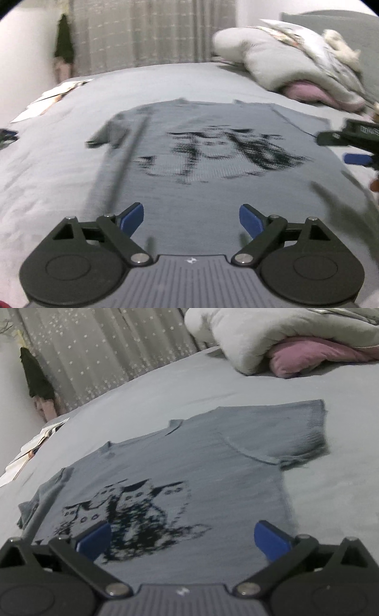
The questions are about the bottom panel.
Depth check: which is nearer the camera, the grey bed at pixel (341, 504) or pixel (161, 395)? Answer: The grey bed at pixel (341, 504) is nearer the lens.
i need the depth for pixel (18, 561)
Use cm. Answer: Looks like 6.4 centimetres.
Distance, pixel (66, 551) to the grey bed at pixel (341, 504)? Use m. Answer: 0.212 metres or so.
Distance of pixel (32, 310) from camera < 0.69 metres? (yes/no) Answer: No.
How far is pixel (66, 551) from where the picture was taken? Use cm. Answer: Its depth is about 7.4 centimetres.
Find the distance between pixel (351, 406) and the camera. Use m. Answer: It's 0.274 metres away.
